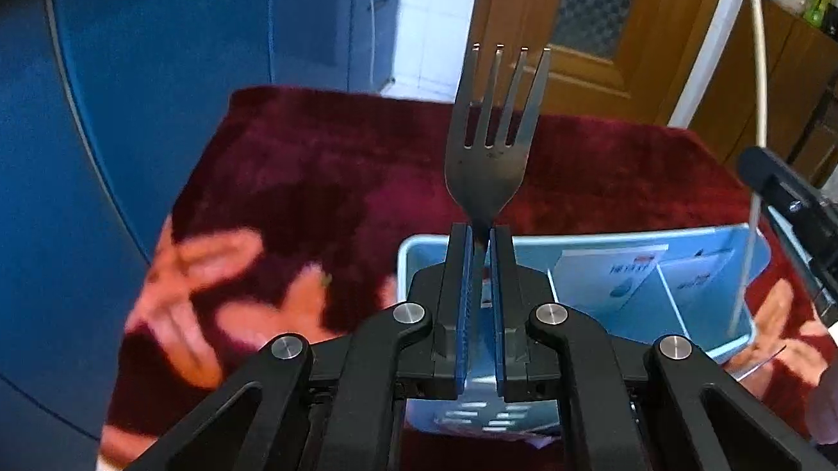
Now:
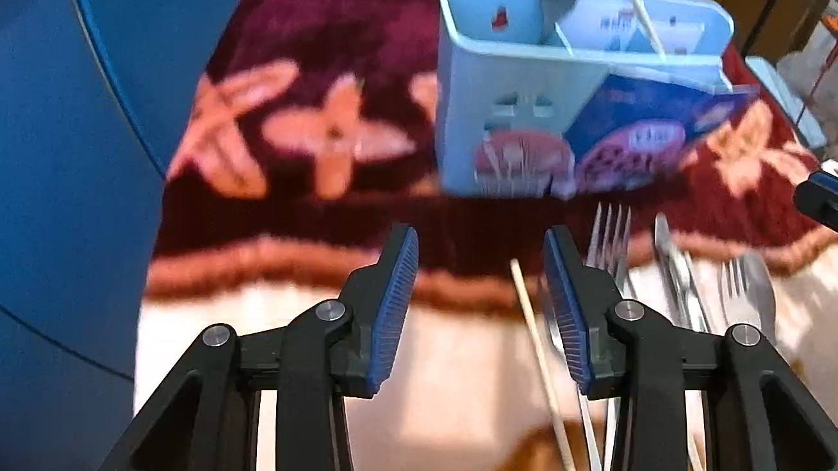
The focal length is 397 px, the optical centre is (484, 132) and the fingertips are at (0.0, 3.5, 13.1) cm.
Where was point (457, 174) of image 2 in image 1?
[417, 420]
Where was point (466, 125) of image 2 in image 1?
[425, 406]
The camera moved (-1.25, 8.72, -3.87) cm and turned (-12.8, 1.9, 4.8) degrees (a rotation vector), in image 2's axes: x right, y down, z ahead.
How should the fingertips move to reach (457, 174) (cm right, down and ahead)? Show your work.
Match in image 1: (417, 420)
Lens distortion: too large to triangulate
Estimated depth: about 22.8 cm
Right of the camera = (x - centre x) * depth / focal length = (457 - 484) * 22.8 / 397 = -1.6 cm
Down from the camera = (y - centre y) * depth / focal length = (174 - 132) * 22.8 / 397 = 2.4 cm
From the fingertips = (right, down, depth) - fingertips = (-1.6, 2.4, 22.8) - (0.0, 3.5, 13.1) = (-1.6, -1.1, 9.7) cm
Between the fingers? no
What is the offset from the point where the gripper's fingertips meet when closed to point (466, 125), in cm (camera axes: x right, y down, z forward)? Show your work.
Match in image 1: (425, 406)
Lens distortion: too large to triangulate
Estimated depth: about 19.5 cm
Right of the camera = (x - centre x) * depth / focal length = (466 - 484) * 19.5 / 397 = -0.9 cm
Down from the camera = (y - centre y) * depth / focal length = (125 - 132) * 19.5 / 397 = -0.3 cm
From the fingertips = (right, down, depth) - fingertips = (-0.9, -0.3, 19.5) - (0.0, 3.5, 13.1) = (-0.9, -3.8, 6.4) cm
Between the fingers? no
